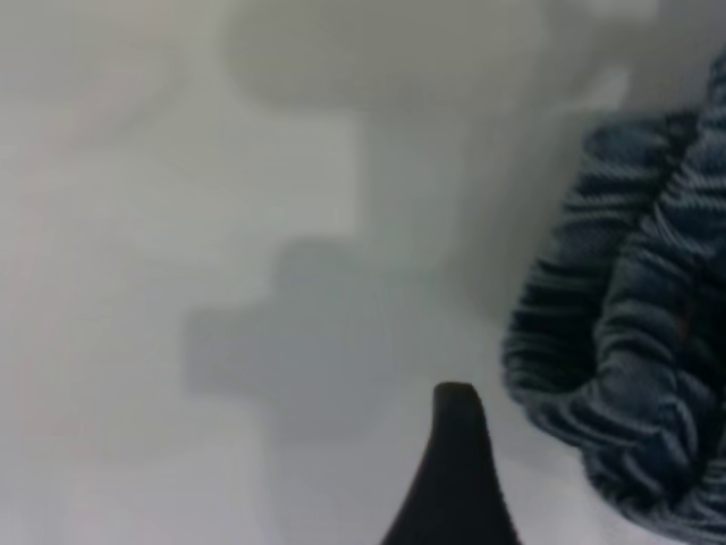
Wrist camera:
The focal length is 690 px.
Input: what depth is the spot at pixel (163, 313) at
Output: approximately 7.2 in
Input: How far do you reckon the spot at pixel (454, 304) is from the spot at pixel (277, 316)?
Output: approximately 1.9 in
Input: Give an estimate of the distance between the spot at pixel (15, 124) and the spot at pixel (163, 313).
Output: approximately 2.3 in
Input: What's the length of the vector from the spot at pixel (292, 315) to the spot at pixel (136, 176)?
Output: approximately 2.1 in
Input: How much distance separates the camera from the spot at pixel (15, 124)?
Output: approximately 6.9 in
